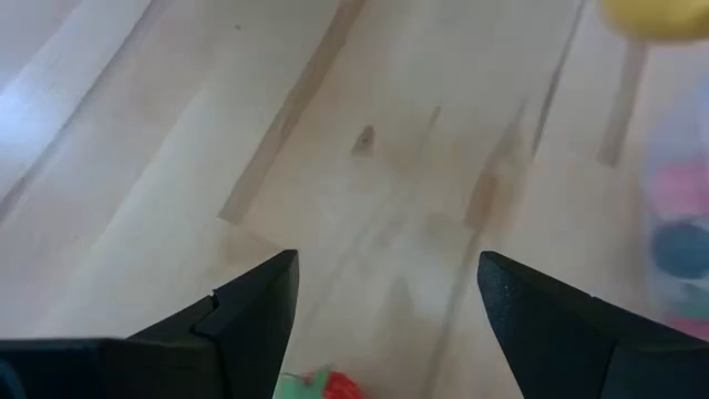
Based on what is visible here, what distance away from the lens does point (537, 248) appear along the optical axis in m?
0.180

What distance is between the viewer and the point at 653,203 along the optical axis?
0.623 feet

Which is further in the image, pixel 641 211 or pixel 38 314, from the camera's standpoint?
pixel 641 211

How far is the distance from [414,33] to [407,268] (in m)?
0.138

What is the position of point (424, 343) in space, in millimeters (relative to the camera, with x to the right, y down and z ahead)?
(31, 64, 165)

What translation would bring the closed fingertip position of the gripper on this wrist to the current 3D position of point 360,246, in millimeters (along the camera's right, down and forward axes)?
(-9, 2, 66)

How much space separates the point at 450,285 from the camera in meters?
0.173

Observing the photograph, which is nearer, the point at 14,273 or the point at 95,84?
the point at 14,273

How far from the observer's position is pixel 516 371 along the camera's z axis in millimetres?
87

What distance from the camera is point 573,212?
0.187 m

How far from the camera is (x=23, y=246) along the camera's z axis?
166 millimetres

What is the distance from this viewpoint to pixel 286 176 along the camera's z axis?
0.601 ft

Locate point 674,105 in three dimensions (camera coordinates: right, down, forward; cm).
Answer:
(18.6, -5.7, 20.9)

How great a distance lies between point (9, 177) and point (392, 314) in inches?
7.79

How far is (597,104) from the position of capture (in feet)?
0.677

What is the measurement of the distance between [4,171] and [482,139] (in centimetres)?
24.3

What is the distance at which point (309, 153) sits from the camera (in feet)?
0.615

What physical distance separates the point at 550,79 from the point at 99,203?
0.830 ft

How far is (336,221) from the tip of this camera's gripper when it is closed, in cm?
7.3

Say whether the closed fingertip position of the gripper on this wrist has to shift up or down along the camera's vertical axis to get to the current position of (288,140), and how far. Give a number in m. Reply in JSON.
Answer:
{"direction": "up", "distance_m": 0.052}

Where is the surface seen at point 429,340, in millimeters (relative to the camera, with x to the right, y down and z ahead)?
(33, 63, 165)

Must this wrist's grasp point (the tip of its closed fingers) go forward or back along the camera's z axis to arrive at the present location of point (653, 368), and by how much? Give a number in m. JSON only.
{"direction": "back", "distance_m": 0.058}

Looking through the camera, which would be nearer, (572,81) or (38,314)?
(38,314)

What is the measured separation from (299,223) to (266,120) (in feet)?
0.195

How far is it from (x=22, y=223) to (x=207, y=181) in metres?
0.087
